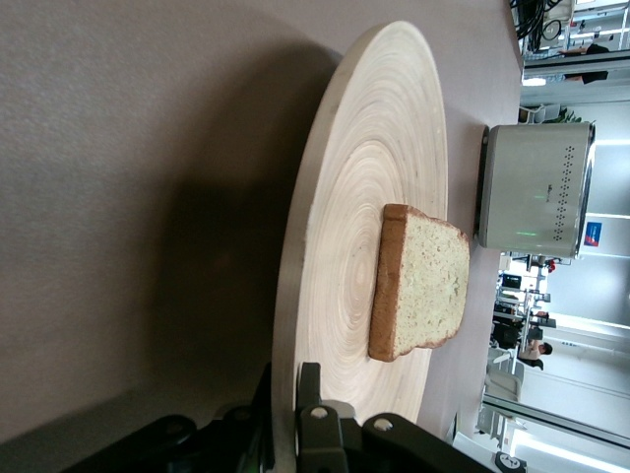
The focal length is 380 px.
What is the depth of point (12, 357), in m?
0.104
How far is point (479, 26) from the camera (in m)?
0.591
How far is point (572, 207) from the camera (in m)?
0.664
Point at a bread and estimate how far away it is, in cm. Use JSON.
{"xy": [423, 281], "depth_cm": 29.9}
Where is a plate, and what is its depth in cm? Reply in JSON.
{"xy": [364, 177], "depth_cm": 23.1}
